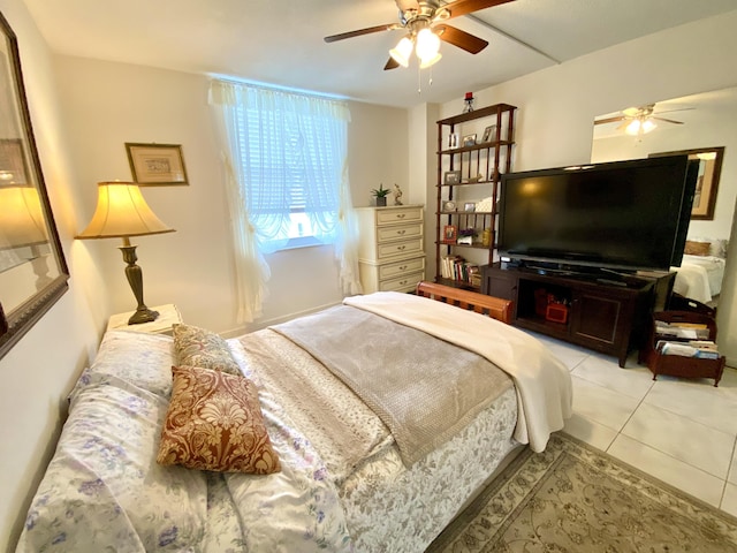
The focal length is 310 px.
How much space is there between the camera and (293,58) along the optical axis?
2.39 m

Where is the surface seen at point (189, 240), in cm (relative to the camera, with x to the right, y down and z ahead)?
(-158, -32, 276)

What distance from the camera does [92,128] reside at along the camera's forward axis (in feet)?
7.54

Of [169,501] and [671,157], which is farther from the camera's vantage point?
[671,157]

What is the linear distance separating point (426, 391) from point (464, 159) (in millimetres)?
3138

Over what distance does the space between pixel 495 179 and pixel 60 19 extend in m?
3.30

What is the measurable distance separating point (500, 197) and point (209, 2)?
2645 millimetres

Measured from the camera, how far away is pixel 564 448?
5.42 ft

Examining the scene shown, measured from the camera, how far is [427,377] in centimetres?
133

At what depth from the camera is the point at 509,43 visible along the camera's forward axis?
2.31 meters

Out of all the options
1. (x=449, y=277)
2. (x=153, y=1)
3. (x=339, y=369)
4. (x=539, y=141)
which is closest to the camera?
(x=339, y=369)

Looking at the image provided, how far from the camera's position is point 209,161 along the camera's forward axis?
2.76 m

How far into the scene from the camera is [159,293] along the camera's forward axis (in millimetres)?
2693

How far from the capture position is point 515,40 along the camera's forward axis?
228cm

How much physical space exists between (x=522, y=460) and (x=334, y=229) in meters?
2.68

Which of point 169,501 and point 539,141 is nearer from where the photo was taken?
point 169,501

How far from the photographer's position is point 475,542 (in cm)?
123

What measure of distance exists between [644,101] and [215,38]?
3139mm

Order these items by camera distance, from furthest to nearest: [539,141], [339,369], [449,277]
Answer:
1. [449,277]
2. [539,141]
3. [339,369]

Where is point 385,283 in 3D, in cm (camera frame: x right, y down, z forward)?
(19, 9, 364)

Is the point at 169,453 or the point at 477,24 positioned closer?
the point at 169,453

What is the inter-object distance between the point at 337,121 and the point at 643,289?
10.1 feet

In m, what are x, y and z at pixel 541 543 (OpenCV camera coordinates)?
(0.67, 1.04, 1.21)
